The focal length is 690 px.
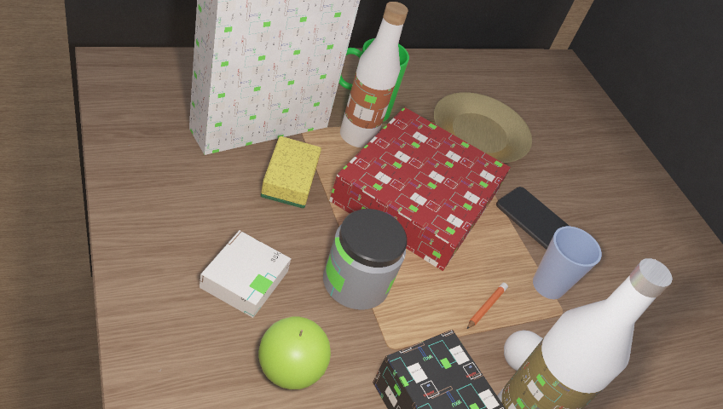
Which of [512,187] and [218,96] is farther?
[512,187]

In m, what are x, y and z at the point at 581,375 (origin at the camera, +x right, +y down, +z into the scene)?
(0.211, 0.164, 0.660)

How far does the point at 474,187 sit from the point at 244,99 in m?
0.344

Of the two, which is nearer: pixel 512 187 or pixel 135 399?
pixel 135 399

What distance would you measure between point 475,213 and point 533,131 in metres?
0.323

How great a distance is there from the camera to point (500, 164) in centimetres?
102.5

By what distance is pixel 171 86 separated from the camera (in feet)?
3.483

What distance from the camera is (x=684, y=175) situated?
117.4cm

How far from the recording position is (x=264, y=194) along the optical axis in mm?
946

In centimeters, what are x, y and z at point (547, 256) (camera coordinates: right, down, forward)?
(24.7, 6.8, 91.1)

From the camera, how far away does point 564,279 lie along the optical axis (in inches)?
35.60

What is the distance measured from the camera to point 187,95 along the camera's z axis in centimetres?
105.5

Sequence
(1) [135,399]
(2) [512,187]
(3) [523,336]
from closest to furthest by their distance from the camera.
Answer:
(1) [135,399] < (3) [523,336] < (2) [512,187]

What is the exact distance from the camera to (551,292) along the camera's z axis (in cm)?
93.5

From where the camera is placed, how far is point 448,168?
99.3cm

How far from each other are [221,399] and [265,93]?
41.8cm

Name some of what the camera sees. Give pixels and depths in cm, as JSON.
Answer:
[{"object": "box", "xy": [421, 184], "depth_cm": 95.7}, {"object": "pencil", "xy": [487, 305], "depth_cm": 90.2}, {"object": "bottle", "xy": [586, 346], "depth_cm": 64.7}]

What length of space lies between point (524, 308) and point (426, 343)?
0.209 m
